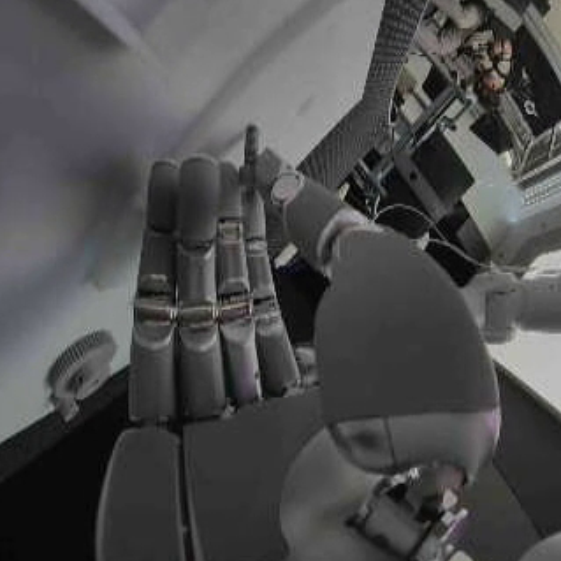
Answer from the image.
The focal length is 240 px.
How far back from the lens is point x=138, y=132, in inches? 3 in
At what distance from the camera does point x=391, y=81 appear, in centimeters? 26 cm
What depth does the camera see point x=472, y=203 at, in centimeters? 258 cm
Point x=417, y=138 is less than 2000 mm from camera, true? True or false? True
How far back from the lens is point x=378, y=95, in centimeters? 26 cm
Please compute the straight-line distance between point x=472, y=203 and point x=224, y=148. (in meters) 3.77 m
